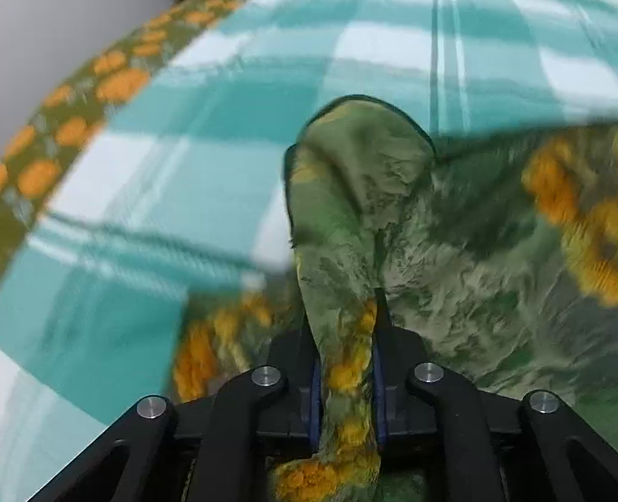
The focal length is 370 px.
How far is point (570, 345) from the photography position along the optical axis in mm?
105

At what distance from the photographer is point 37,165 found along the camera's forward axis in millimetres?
230

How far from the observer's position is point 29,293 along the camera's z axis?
0.540 feet

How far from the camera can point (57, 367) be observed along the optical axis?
0.14 metres

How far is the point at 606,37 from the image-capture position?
25.8 centimetres

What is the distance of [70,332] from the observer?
148 mm

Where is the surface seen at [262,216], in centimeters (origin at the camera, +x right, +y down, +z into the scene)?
(-2.2, -1.6, 17.2)

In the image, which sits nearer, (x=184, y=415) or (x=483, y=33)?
(x=184, y=415)

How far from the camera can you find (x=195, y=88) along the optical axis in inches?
10.06

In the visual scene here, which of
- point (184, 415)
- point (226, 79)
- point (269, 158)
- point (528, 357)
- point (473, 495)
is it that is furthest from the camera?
point (226, 79)

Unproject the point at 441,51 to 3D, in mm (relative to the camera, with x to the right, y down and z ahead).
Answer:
(102, -154, 249)

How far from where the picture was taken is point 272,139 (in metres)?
0.20

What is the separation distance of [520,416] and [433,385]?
0.02 m

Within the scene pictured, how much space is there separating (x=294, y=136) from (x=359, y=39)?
5.43 inches

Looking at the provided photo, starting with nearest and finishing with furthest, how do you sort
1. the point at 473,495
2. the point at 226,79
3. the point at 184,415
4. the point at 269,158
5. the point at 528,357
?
the point at 473,495 → the point at 184,415 → the point at 528,357 → the point at 269,158 → the point at 226,79

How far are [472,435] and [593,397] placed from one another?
2.95 inches

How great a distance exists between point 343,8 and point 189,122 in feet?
0.72

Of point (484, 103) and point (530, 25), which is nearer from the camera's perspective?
point (484, 103)

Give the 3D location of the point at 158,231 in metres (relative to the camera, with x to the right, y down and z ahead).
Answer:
(-0.074, -0.008, 0.175)

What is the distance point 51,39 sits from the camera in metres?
1.33

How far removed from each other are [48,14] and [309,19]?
1.86m

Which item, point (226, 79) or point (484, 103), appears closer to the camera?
point (484, 103)

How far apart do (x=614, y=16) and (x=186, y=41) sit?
548 millimetres
